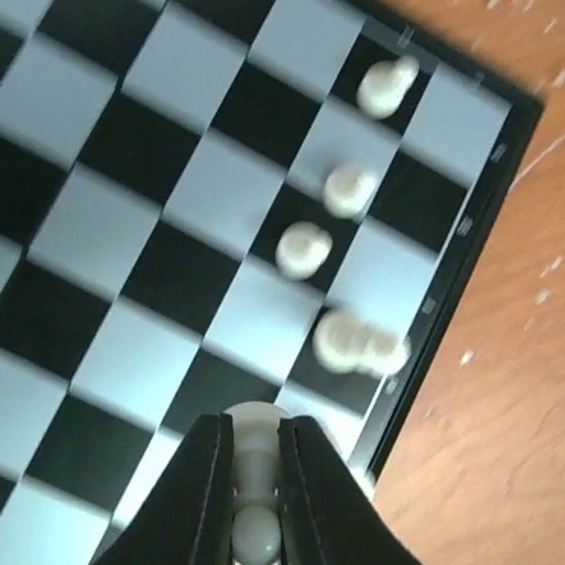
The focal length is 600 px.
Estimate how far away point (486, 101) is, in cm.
22.1
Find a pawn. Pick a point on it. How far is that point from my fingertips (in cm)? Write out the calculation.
Where the fingertips would meet: pixel (257, 453), depth ≈ 9.5 cm
Pawn: pixel (383, 88), depth ≈ 20.2 cm
Forward = object depth − fingertip depth = 20.2 − 9.5 = 10.7 cm
Right of the fingertips ≈ 4.5 cm
Down from the fingertips ≈ -8.5 cm
Total distance = √(forward² + right² + down²) = √(10.7² + 4.5² + (-8.5)²) = 14.4 cm
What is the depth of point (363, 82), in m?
0.208
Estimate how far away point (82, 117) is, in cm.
19.4
